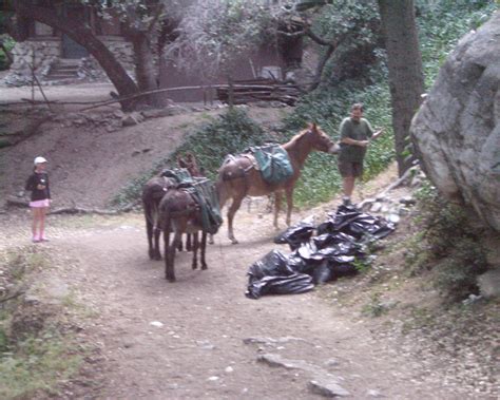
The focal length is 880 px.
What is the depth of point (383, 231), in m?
12.062
